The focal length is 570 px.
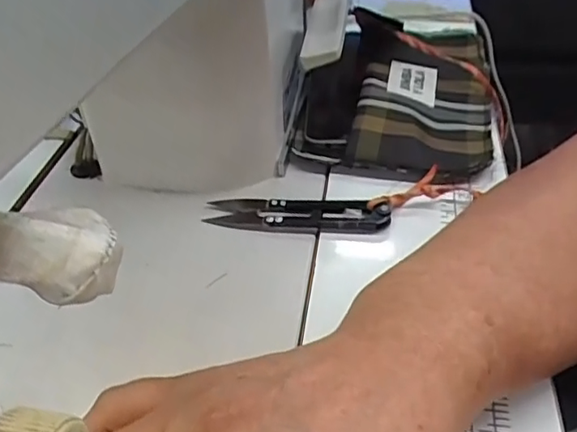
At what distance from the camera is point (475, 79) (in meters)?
0.413

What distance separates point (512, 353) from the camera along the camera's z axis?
20.3 cm

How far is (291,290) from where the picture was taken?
0.295m

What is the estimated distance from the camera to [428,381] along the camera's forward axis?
0.187 m

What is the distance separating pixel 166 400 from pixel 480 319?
0.112m

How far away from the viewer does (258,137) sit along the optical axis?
0.341 meters

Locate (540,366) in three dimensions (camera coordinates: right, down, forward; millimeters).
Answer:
(94, 56, 213)

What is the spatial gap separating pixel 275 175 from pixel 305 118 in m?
0.062

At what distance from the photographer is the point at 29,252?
0.113 metres

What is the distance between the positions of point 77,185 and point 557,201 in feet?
0.895

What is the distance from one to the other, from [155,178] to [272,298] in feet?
0.359

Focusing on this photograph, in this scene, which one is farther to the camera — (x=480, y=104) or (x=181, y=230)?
(x=480, y=104)

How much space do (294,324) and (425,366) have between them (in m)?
0.102

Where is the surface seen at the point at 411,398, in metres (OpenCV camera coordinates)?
(0.039, 0.058, 0.182)

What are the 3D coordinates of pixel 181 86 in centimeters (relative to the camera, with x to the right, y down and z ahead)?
(-5.8, -7.0, 31.0)

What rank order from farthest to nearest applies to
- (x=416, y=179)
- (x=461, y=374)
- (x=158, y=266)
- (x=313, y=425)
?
1. (x=416, y=179)
2. (x=158, y=266)
3. (x=461, y=374)
4. (x=313, y=425)

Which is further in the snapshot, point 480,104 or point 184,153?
point 480,104

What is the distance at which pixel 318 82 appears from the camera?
0.418 metres

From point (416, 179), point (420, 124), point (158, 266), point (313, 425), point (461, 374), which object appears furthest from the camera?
point (420, 124)

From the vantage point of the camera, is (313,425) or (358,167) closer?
(313,425)

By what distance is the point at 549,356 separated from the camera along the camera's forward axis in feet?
0.700

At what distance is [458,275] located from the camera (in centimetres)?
21.7

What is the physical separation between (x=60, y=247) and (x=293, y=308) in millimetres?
186
